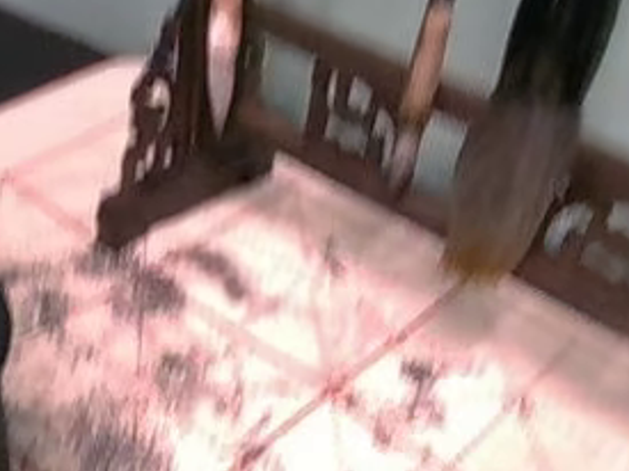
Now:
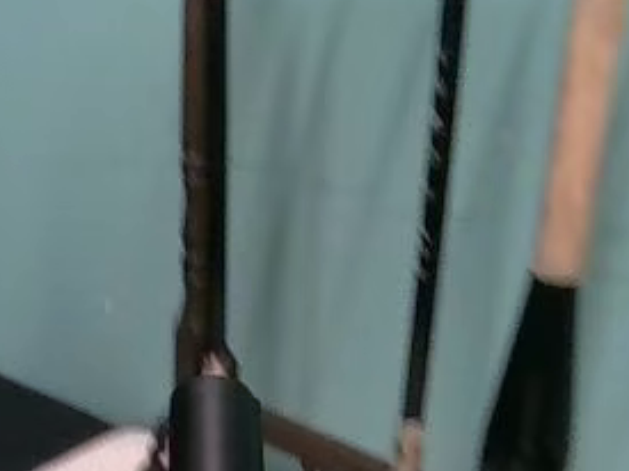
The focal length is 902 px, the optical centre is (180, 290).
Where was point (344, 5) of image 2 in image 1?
out of view
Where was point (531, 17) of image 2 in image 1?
out of view
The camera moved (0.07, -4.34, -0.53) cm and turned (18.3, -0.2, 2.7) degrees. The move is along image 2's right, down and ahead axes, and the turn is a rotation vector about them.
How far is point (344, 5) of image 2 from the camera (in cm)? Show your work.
Match in image 1: out of view, so can't triangulate
Depth ~ 42.3 cm
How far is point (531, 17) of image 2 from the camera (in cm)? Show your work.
Match in image 1: out of view, so can't triangulate
Depth ~ 35.5 cm
